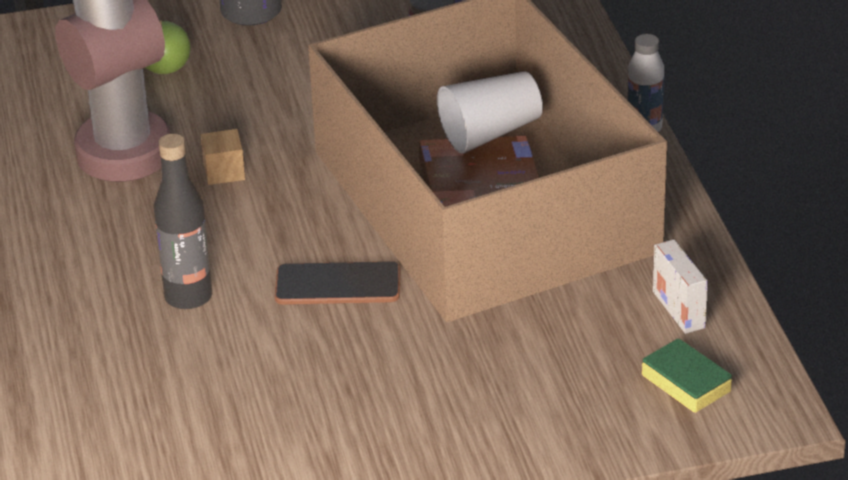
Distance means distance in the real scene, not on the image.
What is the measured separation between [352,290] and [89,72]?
17.61 inches

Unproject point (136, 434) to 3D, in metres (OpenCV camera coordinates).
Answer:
(-0.332, 0.225, 2.935)

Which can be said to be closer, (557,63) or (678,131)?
(557,63)

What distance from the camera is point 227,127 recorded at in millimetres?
3422

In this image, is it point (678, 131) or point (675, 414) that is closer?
point (675, 414)

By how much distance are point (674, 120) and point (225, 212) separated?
1921mm

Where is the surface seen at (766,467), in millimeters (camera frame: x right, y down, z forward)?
(389, 259, 2890)

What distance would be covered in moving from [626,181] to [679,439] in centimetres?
35.2

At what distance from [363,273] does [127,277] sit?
295 mm

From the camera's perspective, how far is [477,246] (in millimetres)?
3033

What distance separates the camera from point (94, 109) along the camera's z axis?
10.839ft

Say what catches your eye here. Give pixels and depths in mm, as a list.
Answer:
- box (679, 286): 3028 mm

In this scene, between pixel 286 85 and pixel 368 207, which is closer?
pixel 368 207

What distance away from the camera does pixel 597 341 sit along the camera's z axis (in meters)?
3.043

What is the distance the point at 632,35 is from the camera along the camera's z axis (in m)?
5.275

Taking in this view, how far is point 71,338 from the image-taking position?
307.7cm

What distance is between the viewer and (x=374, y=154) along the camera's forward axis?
3.149 m

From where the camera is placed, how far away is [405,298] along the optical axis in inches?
122.81
